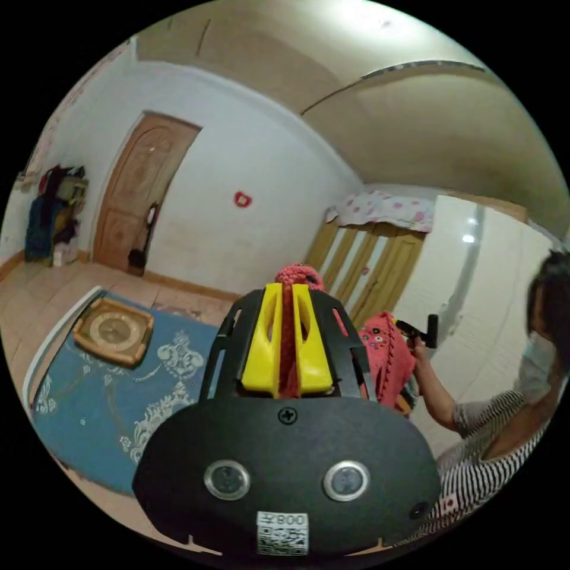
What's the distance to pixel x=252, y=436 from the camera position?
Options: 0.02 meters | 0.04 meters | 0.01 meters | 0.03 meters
0.04 meters

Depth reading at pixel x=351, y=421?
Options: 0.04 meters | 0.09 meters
0.04 meters

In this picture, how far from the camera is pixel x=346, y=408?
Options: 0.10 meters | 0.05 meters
0.05 meters

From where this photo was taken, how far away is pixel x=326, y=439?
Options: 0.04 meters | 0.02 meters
0.04 meters

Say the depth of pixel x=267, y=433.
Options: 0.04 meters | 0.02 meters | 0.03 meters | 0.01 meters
0.04 meters

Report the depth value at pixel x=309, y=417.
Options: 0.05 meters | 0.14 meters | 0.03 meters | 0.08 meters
0.05 meters

